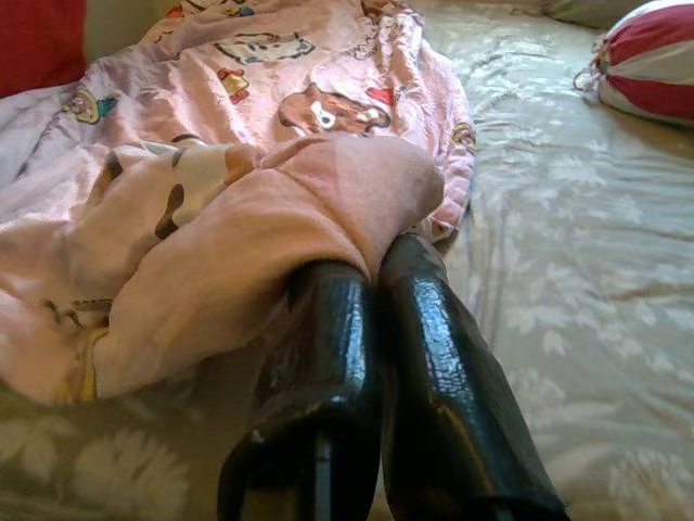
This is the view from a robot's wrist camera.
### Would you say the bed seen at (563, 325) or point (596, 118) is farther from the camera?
point (596, 118)

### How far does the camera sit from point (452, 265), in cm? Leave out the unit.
53.1

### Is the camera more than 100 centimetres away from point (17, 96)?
No

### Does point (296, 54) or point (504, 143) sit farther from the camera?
point (296, 54)

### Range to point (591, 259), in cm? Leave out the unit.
55.3

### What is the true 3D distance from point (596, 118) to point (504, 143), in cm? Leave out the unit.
24.7

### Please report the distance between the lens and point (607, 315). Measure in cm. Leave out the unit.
48.7

